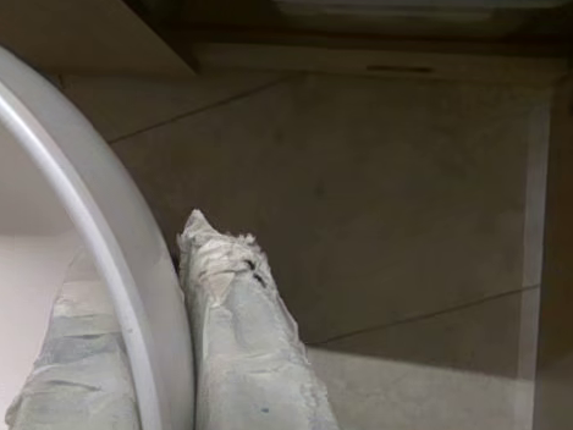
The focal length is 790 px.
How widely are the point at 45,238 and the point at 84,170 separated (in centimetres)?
5.5

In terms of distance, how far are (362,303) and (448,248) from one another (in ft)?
0.386

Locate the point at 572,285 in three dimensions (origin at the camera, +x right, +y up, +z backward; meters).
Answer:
(0.269, -0.072, -0.844)

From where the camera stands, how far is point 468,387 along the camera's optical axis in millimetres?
1003

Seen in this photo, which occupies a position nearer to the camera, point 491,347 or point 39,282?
point 39,282

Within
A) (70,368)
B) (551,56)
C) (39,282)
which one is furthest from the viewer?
(551,56)

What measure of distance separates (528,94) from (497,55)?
4.36 inches

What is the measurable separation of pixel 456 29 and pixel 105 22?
1.074 ft

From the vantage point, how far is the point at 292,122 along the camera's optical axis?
1.005 m

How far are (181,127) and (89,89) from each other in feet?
0.411

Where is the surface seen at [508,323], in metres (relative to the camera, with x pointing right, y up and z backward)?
(0.250, -0.129, -0.989)

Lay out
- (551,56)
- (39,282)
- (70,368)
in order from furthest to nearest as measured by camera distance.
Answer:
1. (551,56)
2. (39,282)
3. (70,368)

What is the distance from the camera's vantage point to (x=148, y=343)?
0.098m

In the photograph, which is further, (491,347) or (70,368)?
(491,347)

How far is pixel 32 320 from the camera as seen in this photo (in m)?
0.157

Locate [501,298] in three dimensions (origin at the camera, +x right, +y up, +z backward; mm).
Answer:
(241, -100, -989)

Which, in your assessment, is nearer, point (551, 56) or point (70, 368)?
point (70, 368)

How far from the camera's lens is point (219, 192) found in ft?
3.359

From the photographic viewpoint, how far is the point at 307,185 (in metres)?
1.006

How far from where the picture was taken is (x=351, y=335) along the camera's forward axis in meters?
1.013

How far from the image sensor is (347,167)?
99.7 centimetres

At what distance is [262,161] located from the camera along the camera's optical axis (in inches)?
39.93

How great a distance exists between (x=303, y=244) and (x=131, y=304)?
0.917m
